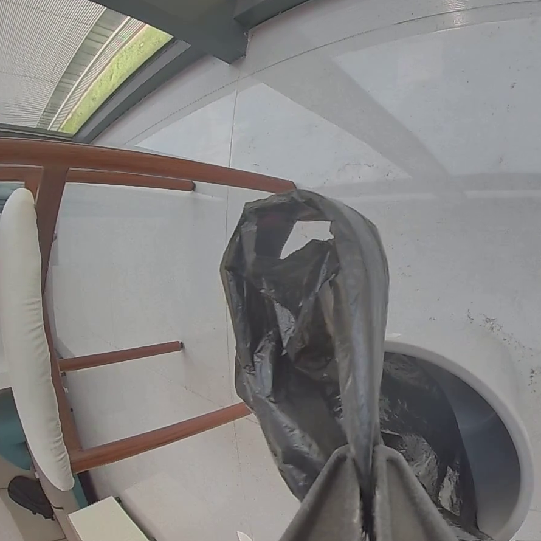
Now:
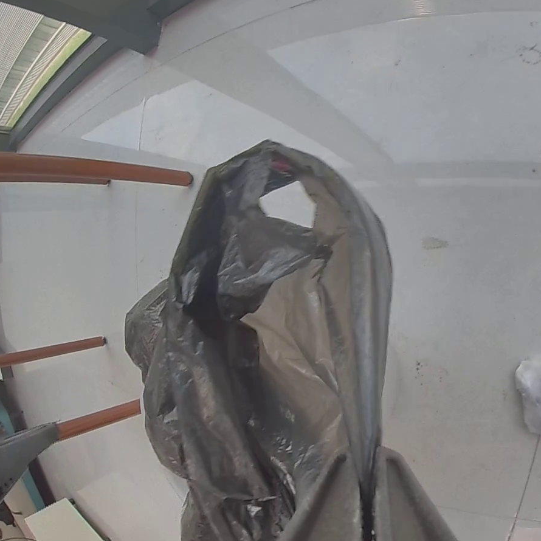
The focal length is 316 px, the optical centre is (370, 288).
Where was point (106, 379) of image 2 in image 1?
[180, 383]
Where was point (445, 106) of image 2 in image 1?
out of view
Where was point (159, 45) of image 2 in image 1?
[246, 55]
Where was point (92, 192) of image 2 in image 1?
[174, 198]
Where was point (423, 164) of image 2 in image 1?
out of view
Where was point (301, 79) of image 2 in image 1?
[413, 95]
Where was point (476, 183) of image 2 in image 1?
out of view
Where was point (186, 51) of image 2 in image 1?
[279, 61]
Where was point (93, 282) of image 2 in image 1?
[171, 287]
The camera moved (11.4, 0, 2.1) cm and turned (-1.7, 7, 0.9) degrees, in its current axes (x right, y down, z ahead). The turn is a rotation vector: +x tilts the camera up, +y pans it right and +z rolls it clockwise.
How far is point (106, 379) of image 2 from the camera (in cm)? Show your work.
Same point in image 1: (180, 383)
Lens distortion: too large to triangulate
Depth by eye ~ 72.8 cm
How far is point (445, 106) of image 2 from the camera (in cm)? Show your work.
Same point in image 1: out of view, so can't triangulate
Depth by eye ~ 36.6 cm
